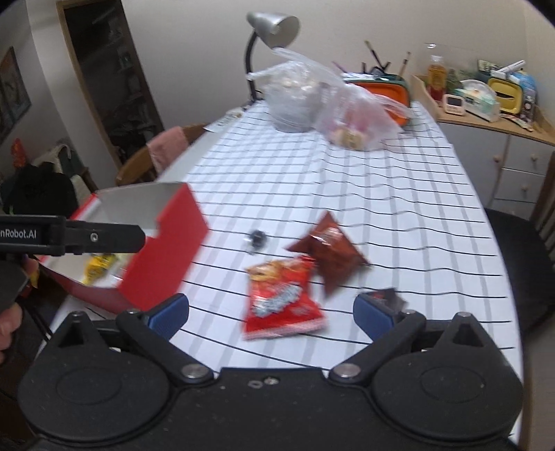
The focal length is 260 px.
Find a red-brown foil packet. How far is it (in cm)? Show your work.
Position in the image: (336, 256)
Endpoints: (309, 232), (346, 279)
Size in the image = sqrt((346 - 309)^2 + (279 - 232)^2) = 60 px
Physical size: about 7.7 cm
Depth = focal length * physical size / size in the image = 260 * 7.7 / 60 = 33.4 cm
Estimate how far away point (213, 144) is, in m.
0.77
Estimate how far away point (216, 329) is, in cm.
31.5
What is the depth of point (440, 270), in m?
0.30
